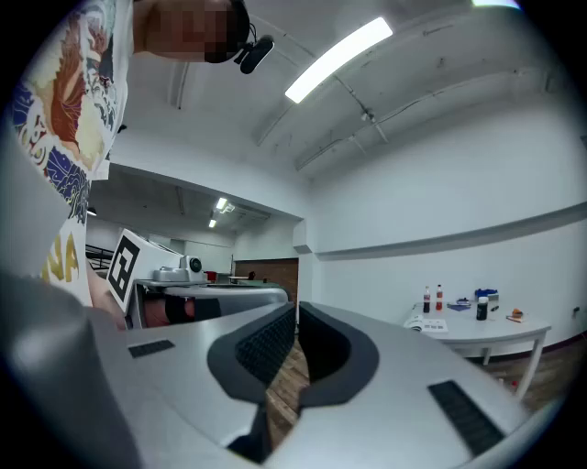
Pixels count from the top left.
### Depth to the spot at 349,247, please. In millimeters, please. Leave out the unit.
2033

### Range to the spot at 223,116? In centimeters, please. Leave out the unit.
177.0

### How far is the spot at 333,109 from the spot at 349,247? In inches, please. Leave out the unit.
84.2

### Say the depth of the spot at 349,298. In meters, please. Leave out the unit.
2.004

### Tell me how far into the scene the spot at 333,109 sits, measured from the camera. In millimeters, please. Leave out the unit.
1617

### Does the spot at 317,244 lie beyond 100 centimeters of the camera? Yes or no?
yes

